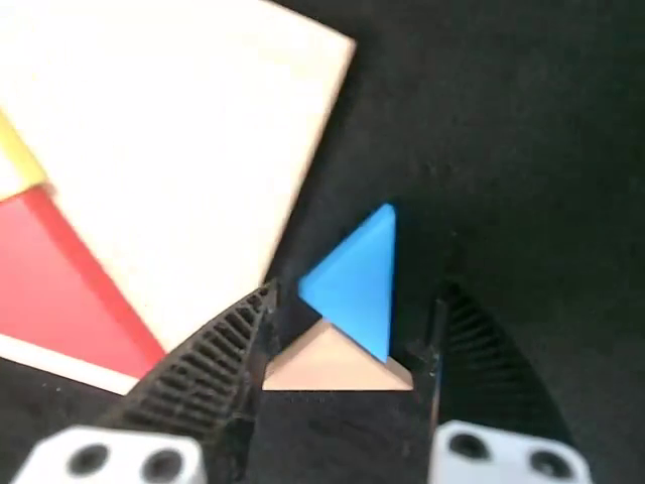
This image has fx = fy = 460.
What's the camera's distance to point (186,58)?
A) 10.4 centimeters
B) 5.9 centimeters
A)
So how far away from us is the tray at pixel (203,151) in this picture?
A) 23.6 centimeters
B) 11.3 centimeters
B)
What distance separates the tray at pixel (203,151) from the blue triangle at pixel (355,273)?
A) 1.4 centimeters
B) 2.6 centimeters
C) 5.0 centimeters
C)
depth check: point (157,35) beyond point (609,411)?
A) Yes
B) No
B)
For this image, determine the depth of the blue triangle at pixel (355,273).
A) 12.1 centimeters
B) 8.5 centimeters
A)
